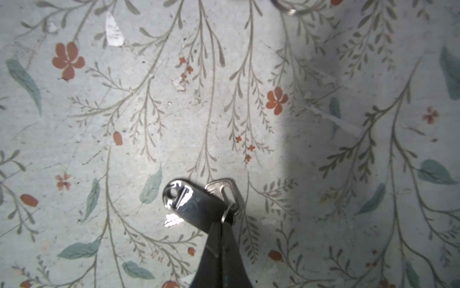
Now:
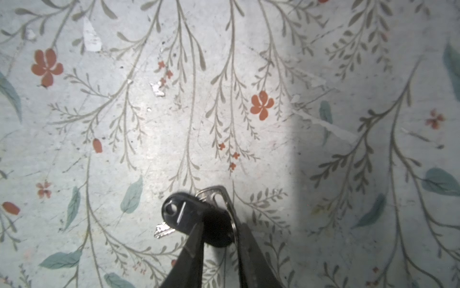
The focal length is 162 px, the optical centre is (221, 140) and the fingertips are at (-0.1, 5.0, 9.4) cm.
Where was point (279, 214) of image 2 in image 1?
[289, 203]
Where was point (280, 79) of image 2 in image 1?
[294, 76]
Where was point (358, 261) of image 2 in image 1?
[359, 244]
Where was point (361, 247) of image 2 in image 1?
[363, 232]
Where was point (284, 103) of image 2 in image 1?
[297, 99]
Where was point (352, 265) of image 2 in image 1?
[354, 248]
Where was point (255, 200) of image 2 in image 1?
[268, 190]
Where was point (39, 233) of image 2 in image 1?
[58, 225]
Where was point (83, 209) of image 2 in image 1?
[102, 201]
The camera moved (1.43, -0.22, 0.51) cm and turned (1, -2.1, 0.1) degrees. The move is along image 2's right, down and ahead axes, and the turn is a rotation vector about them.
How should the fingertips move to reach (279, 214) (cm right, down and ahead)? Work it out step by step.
In image 1: (289, 203)
Lens distortion: small
With the camera's turn undone = (289, 203) rotated by (-1, 2.1, -0.1) degrees = (297, 207)
Disparity in x = 297 - 279 = 18 px
Pixels from centre = 297 - 221 = 76 px
Depth = (focal length * move right - pixels from centre * move ahead) / disparity = (162 * 1.43 - 76 * 0.51) / 18 = (231.66 - 38.76) / 18 = 192.9 / 18 = 10.7 cm
Right of the camera: about 3.8 cm
Down from the camera: about 4.6 cm
Offset = (right, down, depth) - fingertips = (3.8, 4.6, 10.7) - (-0.1, 5.0, 9.4) = (3.9, -0.4, 1.3) cm
Between the fingers? maybe
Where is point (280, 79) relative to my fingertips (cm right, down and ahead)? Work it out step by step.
In image 1: (294, 76)
Lens distortion: small
With the camera's turn undone = (294, 76) rotated by (-1, 2.1, -0.1) degrees = (301, 78)
Disparity in x = 301 - 280 = 21 px
Pixels from centre = 301 - 221 = 80 px
Depth = (focal length * move right - pixels from centre * move ahead) / disparity = (162 * 1.43 - 80 * 0.51) / 21 = (231.66 - 40.8) / 21 = 190.86 / 21 = 9.1 cm
Right of the camera: about 3.3 cm
Down from the camera: about -3.2 cm
Offset = (right, down, depth) - fingertips = (3.3, -3.2, 9.1) - (-0.1, 5.0, 9.4) = (3.4, -8.2, -0.3) cm
Between the fingers? no
